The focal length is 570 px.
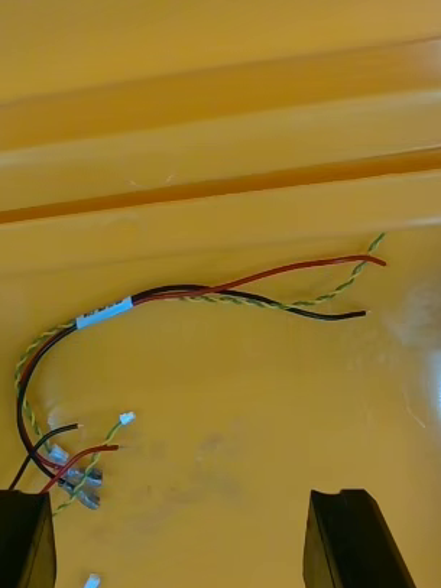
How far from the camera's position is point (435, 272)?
22.5cm

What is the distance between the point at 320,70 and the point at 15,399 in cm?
17.6

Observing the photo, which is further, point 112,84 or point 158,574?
point 158,574

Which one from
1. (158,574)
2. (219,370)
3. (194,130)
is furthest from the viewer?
(158,574)

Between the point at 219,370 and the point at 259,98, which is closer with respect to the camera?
the point at 259,98

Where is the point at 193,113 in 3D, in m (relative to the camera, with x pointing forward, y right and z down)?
(0.152, -0.007, -0.050)

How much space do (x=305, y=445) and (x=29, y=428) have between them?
0.119 m

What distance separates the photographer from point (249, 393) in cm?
24.5

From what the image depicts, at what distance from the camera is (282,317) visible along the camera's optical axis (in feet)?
0.750

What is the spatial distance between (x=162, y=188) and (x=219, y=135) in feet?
0.063

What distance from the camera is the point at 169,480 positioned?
263 millimetres

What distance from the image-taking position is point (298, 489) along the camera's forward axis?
27.1 centimetres

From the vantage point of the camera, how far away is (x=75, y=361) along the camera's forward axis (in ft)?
0.760

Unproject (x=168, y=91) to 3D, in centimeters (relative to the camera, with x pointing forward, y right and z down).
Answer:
(18.4, -1.7, -6.8)

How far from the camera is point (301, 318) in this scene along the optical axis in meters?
0.230

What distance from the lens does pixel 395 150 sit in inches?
5.44

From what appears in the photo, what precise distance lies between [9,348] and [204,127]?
0.450 ft

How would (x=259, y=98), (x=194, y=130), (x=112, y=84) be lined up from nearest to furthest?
(x=194, y=130) < (x=259, y=98) < (x=112, y=84)

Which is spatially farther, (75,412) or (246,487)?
(246,487)

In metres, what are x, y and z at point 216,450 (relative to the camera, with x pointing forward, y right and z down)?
(0.257, -0.002, 0.067)

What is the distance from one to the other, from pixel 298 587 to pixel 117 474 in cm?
11.3

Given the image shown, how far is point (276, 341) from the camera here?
234 millimetres

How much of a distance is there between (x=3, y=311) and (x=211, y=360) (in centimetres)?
8.5
